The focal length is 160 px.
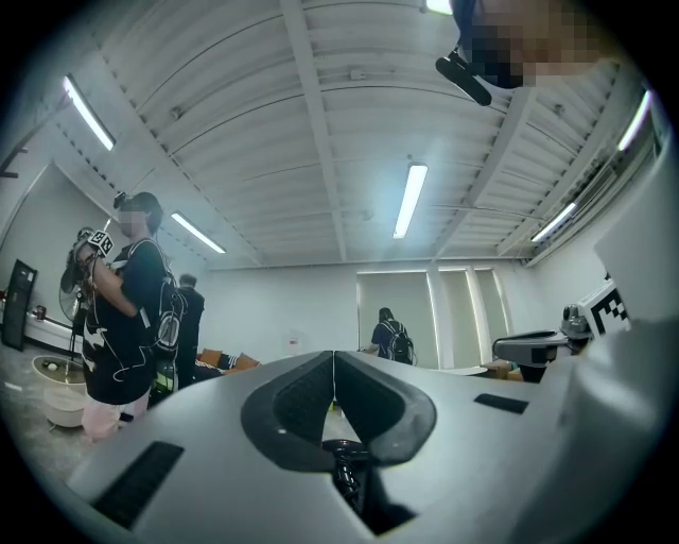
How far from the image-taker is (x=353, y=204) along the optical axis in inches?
85.51

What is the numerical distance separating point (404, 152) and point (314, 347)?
3297mm

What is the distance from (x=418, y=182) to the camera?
1.39 meters

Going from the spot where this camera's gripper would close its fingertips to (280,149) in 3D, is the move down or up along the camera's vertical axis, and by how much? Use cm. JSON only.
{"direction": "up", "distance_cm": 135.2}

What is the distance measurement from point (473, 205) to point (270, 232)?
3.27 metres

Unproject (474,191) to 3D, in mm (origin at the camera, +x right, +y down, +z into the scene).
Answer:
(1850, -1074, 1637)

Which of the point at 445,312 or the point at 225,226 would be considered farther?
the point at 445,312

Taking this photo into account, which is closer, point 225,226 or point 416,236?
point 225,226

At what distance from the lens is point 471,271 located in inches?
120.44

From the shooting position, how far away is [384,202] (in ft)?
6.91

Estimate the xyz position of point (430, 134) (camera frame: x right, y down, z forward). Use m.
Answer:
(0.932, -1.380, 1.183)

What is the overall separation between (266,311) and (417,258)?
11.168 feet

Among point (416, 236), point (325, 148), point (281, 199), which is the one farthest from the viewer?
point (416, 236)

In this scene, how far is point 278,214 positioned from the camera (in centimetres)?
232.5

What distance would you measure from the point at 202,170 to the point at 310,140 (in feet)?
4.73

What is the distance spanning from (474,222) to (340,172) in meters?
2.53

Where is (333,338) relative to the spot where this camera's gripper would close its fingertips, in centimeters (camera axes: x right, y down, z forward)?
(-8.5, 122.8, 280.2)

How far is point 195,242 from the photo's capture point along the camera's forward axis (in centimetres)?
290.1

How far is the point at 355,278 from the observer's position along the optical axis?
3390 millimetres

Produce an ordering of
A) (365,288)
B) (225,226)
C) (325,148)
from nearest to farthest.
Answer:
(325,148), (225,226), (365,288)

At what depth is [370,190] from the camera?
193.5 centimetres

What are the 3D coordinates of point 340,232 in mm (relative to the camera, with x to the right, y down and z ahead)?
(36, -610, 2451)

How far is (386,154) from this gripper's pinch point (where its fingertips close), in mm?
1951

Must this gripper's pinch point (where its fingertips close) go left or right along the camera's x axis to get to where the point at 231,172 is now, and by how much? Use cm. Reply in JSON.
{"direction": "left", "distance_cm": 131.5}

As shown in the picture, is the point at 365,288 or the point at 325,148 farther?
the point at 365,288

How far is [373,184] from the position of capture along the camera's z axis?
6.032ft

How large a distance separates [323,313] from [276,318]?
99.2cm
